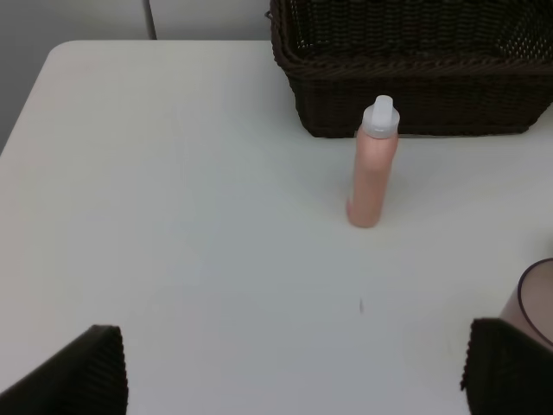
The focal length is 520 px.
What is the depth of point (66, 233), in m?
0.461
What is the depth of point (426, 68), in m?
0.459
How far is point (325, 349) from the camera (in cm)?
39.0
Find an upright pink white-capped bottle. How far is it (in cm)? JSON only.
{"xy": [371, 169], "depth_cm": 41.1}
